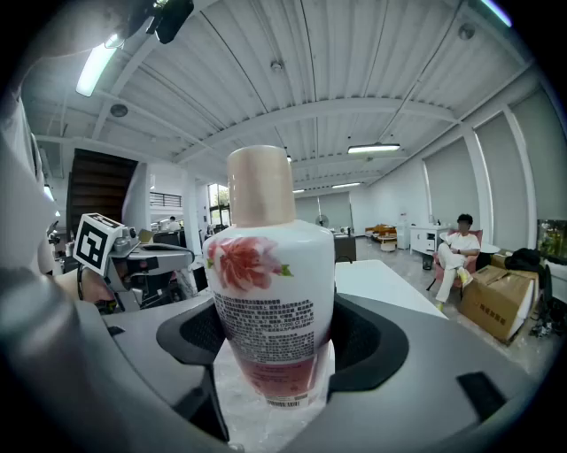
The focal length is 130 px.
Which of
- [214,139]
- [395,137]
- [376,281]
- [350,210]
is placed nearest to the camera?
[376,281]

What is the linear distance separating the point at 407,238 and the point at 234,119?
5.203m

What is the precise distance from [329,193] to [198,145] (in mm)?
4541

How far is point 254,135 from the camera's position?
83.14 inches

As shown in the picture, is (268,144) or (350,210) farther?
(350,210)

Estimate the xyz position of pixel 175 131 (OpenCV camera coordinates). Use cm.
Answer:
(-163.9, -146.1, 144.2)

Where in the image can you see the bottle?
[270,284]

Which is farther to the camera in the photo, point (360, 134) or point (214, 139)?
point (360, 134)

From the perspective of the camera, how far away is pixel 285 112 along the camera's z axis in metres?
1.532

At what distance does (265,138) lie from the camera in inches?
88.10

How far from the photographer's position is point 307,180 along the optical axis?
4.668 metres

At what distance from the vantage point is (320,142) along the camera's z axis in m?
2.544

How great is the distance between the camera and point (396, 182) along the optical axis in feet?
11.820

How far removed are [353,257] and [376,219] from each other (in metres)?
3.206

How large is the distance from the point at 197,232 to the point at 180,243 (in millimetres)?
589

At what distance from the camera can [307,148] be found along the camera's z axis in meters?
2.736

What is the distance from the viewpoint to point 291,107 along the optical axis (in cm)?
150.4

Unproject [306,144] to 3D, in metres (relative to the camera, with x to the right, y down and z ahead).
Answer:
(0.503, -1.776, 2.588)
